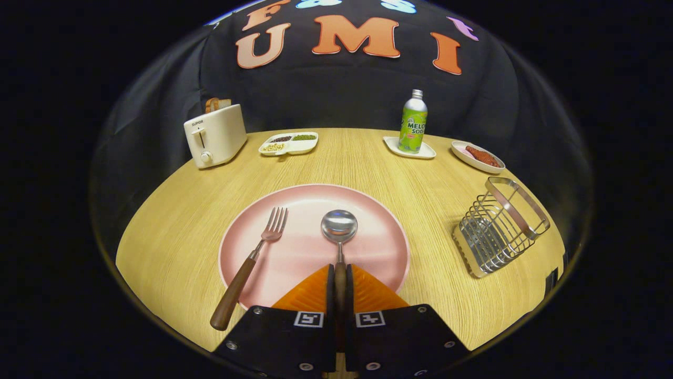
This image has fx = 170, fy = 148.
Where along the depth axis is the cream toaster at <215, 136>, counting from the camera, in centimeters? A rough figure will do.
Around 30 cm.
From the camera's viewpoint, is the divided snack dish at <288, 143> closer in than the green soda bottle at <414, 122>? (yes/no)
No
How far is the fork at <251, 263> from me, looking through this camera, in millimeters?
Around 136 mm.
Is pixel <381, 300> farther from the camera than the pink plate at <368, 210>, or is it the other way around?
The pink plate at <368, 210> lies farther out.
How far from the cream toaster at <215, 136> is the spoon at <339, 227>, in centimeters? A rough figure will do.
Around 38 cm, point to point.
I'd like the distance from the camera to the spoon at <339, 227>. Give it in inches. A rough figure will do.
About 7 in from the camera.
